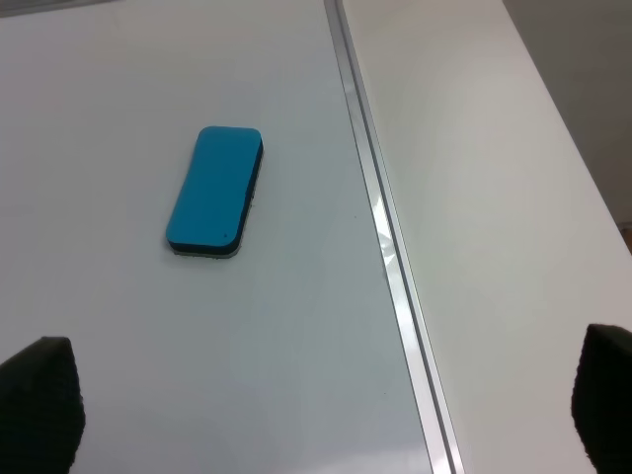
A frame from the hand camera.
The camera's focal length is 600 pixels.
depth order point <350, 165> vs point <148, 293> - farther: point <350, 165>
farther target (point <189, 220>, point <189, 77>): point <189, 77>
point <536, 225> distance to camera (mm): 422
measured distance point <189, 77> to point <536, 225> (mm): 326
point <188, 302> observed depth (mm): 395
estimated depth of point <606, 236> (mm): 413
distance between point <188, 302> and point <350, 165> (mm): 164
